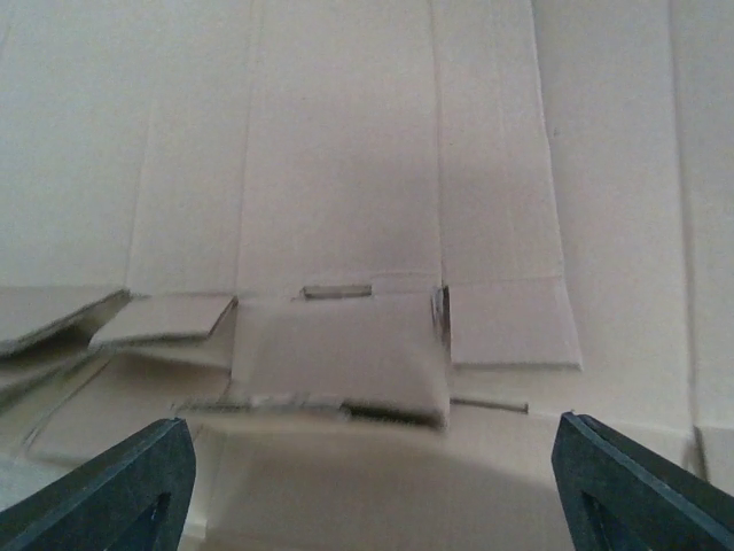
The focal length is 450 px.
Tell me which of the spot at pixel <275, 354> and the spot at pixel <36, 103> sits nearer to the lens. Answer: the spot at pixel <275, 354>
What's the camera depth reading for the spot at pixel <348, 307>? Answer: 0.188 meters
what depth is the spot at pixel <309, 528> at Answer: 0.165 meters
What's the straight distance from the spot at pixel <309, 528> over to the spot at pixel <348, 307>? Answer: 0.085 meters
Tell me the distance from the viewpoint to the spot at pixel <492, 313>. Answer: 0.180 meters
I want to know how far the spot at pixel <682, 340> is from the camera. Answer: 0.161 meters
0.35 meters: is the spot at pixel <264, 401> farther than that from the camera? Answer: nope
Please estimate how far the spot at pixel <275, 354> lies from the spot at pixel <36, 103>. Answer: 0.190 meters
